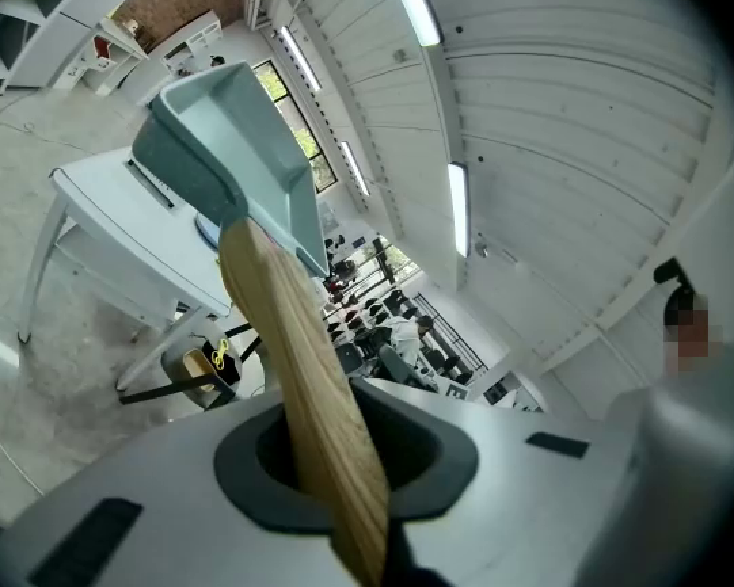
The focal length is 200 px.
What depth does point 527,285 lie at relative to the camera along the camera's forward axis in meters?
2.366

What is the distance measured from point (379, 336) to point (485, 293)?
2.357 metres

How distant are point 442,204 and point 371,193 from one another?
2291mm

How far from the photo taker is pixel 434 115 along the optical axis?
183.3 centimetres

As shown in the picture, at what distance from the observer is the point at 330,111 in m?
3.643

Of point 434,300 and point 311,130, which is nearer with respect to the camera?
point 311,130

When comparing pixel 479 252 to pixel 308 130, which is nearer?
pixel 479 252

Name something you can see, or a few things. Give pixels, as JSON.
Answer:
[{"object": "pan", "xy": [225, 148]}, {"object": "handle", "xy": [300, 363]}]

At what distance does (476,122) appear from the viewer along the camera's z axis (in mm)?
1500

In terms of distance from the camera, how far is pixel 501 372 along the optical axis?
2.983 meters

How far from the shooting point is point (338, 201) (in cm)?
571.1

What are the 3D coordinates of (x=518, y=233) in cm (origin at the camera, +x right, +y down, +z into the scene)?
(172.2, -65.3, 201.9)

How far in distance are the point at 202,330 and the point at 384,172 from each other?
4.112 meters

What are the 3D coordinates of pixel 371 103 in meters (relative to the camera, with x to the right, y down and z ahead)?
(0.144, -2.903, 2.456)

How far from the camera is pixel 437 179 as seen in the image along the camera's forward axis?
8.726 ft

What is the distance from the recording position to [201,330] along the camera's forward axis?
32.10 inches

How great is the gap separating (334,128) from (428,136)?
10.595 ft

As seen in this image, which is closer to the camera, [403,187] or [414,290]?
[403,187]
